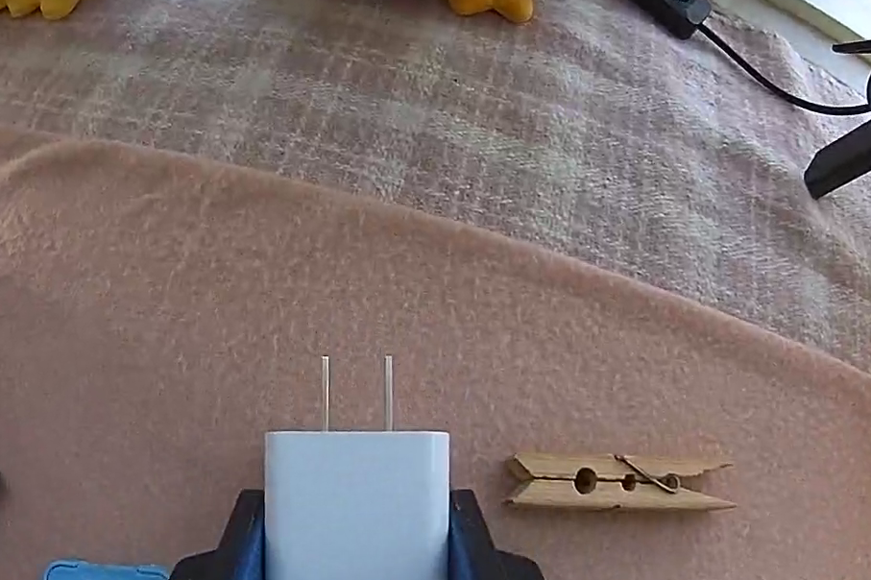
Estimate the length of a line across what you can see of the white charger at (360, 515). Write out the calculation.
Real size ≈ 3.4 cm
Opposite edges: (265, 515), (447, 515)
Size in pixels = 447 - 265 = 182 px
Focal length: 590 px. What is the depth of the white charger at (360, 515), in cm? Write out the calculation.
Distance from the camera = focal length × real size / size in pixels = 590 × 3.4 / 182 = 11.0 cm
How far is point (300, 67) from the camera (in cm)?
17.1
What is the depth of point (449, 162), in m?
0.161
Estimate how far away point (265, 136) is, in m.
0.165
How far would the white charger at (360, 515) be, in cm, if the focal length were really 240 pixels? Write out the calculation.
Distance from the camera = focal length × real size / size in pixels = 240 × 3.4 / 182 = 4.5 cm
